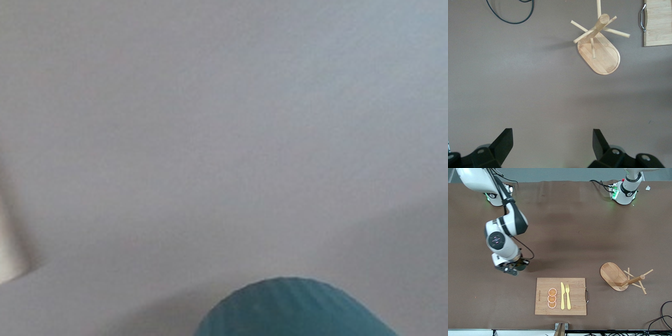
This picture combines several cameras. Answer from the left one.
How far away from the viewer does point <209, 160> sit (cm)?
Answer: Its depth is about 31.5 cm.
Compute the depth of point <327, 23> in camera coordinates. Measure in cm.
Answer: About 31.5 cm from the camera.
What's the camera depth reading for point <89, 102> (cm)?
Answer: About 31.4 cm.
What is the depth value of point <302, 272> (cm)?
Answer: Point <302, 272> sits about 31.6 cm away.
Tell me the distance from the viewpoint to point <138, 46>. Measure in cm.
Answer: That's 31.4 cm.
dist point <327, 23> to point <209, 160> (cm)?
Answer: Somewhere around 8.6 cm.
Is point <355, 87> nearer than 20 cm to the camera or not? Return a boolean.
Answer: false
